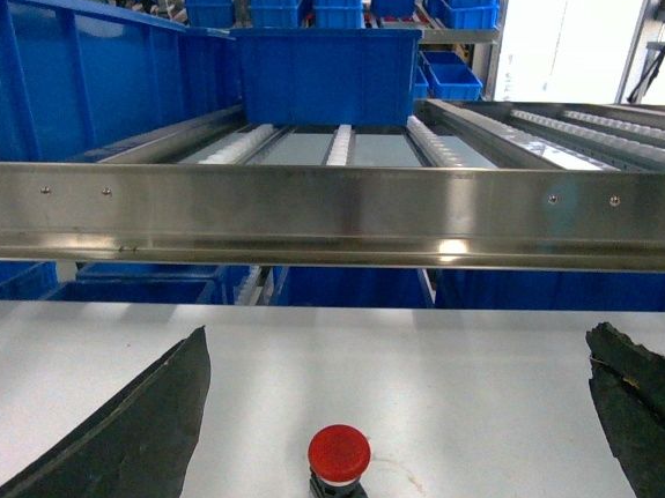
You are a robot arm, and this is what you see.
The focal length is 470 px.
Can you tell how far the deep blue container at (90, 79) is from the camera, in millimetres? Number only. 537
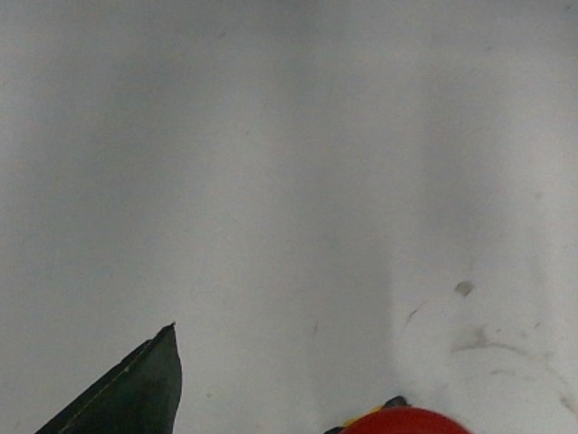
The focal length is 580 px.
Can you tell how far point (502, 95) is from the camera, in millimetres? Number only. 212
